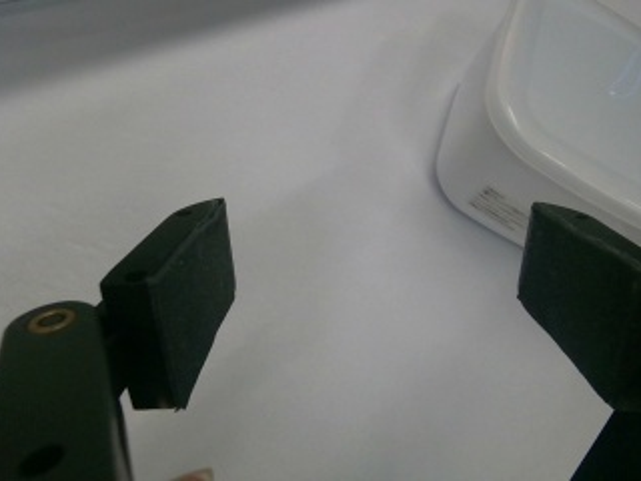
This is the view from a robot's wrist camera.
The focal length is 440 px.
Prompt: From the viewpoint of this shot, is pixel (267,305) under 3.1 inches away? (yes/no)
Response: No.

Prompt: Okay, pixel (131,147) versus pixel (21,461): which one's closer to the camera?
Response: Pixel (21,461).

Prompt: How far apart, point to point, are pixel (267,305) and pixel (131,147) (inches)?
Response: 3.4 inches.

